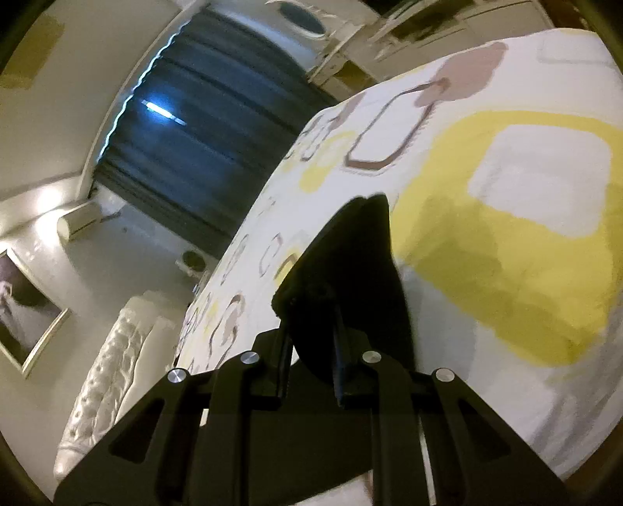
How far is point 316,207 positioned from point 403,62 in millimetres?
1685

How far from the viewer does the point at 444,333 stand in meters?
0.138

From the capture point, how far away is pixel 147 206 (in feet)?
8.919

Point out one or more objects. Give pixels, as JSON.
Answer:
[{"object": "pants", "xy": [350, 273]}]

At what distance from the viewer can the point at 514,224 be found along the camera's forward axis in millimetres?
123

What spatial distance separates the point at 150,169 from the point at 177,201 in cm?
63.1

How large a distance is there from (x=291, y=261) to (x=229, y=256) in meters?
1.016

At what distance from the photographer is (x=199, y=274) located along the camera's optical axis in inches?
106.54

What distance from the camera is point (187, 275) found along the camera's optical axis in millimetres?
2810

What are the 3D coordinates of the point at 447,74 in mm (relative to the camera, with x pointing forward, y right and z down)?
(287, 243, -319)

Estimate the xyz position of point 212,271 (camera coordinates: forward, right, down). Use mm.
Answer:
(2663, -1182, 235)

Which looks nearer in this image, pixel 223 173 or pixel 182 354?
pixel 182 354

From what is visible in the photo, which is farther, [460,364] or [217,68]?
[217,68]

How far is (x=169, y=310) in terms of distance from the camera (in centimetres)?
179.3

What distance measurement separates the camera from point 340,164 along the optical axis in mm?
506

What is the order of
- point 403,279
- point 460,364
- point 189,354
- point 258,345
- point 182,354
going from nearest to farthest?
point 258,345 → point 460,364 → point 403,279 → point 189,354 → point 182,354

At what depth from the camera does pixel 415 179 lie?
0.822 ft

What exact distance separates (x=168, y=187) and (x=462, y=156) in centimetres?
338.9
